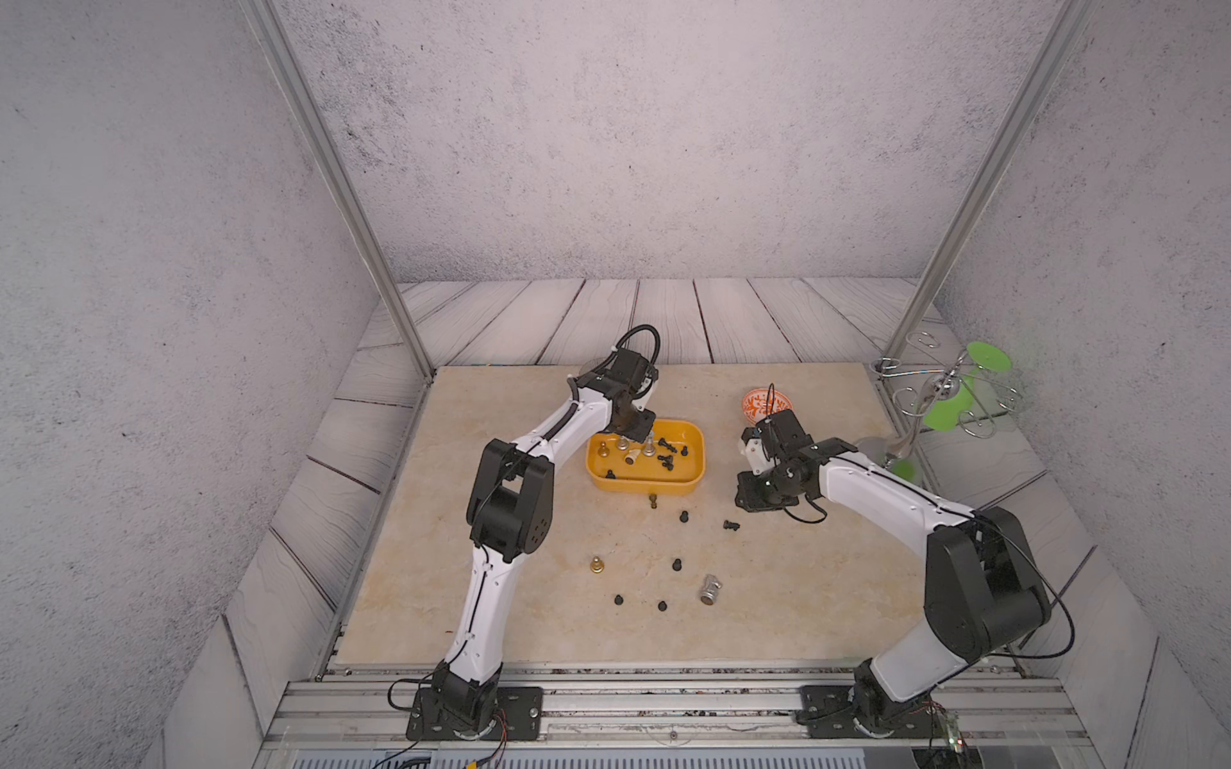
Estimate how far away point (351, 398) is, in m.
0.95
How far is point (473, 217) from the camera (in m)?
0.97
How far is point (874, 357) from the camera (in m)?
1.25
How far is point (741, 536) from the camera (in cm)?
94.1
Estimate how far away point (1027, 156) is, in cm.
82.2
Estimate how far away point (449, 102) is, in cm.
81.4
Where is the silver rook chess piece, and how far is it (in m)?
(711, 586), 0.869 m
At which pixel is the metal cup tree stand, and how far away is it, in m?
(955, 393), 0.821 m
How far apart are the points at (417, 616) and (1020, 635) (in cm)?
85.5
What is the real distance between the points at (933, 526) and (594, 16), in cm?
83.0
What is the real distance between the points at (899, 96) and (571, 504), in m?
0.94
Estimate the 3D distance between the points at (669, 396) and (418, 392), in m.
0.65
